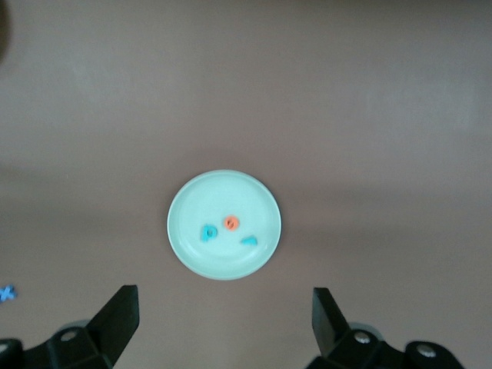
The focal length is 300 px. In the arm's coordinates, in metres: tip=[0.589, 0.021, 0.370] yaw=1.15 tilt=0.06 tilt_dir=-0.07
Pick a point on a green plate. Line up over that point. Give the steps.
Green plate: at (184, 247)
Spot straight below the gripper: (234, 183)
Offset right in the picture ≈ -0.093 m
Offset up in the picture ≈ -0.117 m
Picture right, in the arm's axes = (cos(yaw), sin(yaw)) = (cos(1.15), sin(1.15)) = (0.408, 0.913)
Picture up, in the arm's axes = (-sin(yaw), cos(yaw)) = (-0.913, 0.408)
Move = offset right · picture right + offset up · picture up = -0.093 · (0.408, 0.913) + (-0.117) · (-0.913, 0.408) = (0.069, -0.133) m
Goal = tip + move = (0.589, 0.021) + (0.069, -0.133) = (0.658, -0.112) m
Length of the move = √(0.069² + (-0.133)²) = 0.150 m
Lined up already (within 0.02 m)? 0.150 ≥ 0.02, so no
